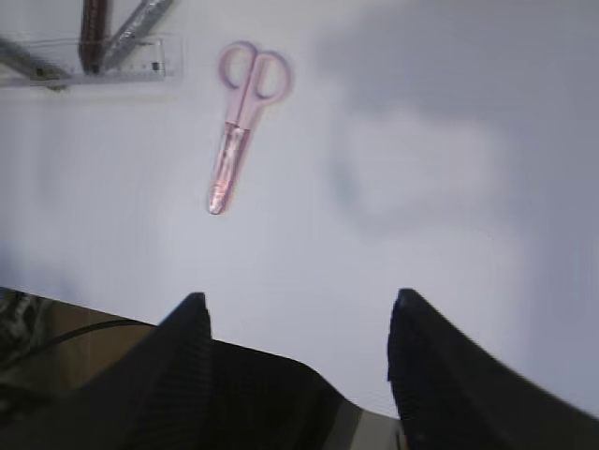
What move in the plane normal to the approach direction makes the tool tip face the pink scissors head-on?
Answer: Translate 3.1 centimeters to the left and 0.8 centimeters up.
